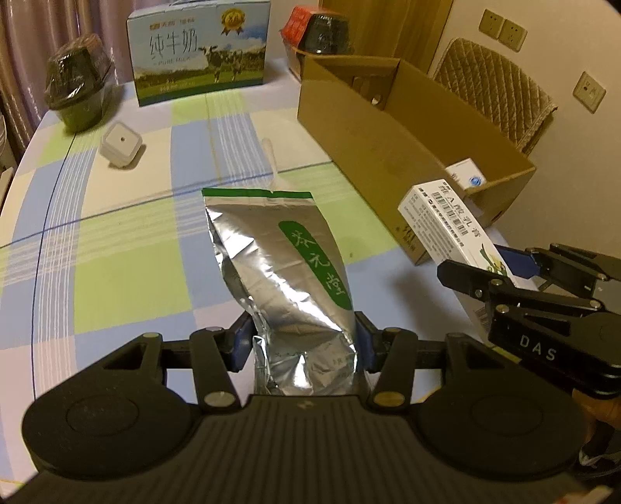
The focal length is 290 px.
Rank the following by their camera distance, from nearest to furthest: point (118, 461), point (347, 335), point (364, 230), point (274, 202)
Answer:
point (118, 461), point (347, 335), point (274, 202), point (364, 230)

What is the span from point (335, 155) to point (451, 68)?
0.705m

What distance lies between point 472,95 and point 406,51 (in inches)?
10.98

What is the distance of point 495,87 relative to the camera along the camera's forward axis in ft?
2.071

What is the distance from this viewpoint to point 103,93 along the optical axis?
1.334 feet

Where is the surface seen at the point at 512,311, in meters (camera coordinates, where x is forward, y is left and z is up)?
(0.111, -0.100, -0.032)

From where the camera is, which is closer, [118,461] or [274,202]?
[118,461]

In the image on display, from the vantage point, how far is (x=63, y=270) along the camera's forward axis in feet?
0.882

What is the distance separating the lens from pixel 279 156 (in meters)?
0.428

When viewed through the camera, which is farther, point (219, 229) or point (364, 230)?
point (364, 230)

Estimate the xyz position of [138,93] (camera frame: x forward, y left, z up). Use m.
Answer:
(0.445, 0.332, 0.304)

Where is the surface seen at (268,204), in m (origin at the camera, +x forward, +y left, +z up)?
(0.158, 0.021, 0.023)

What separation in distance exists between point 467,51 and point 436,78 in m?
0.162

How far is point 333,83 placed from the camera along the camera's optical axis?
353 mm

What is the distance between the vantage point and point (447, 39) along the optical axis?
2.461ft

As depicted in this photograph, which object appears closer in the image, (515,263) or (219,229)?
(219,229)

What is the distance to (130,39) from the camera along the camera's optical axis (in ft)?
1.137

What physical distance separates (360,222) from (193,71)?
44.0cm

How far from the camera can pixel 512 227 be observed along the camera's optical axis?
0.800 meters

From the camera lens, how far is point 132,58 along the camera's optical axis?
0.380 meters

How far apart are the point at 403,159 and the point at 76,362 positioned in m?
0.418

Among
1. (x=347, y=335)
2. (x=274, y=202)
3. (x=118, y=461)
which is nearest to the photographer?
(x=118, y=461)

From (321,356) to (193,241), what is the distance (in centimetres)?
25.2
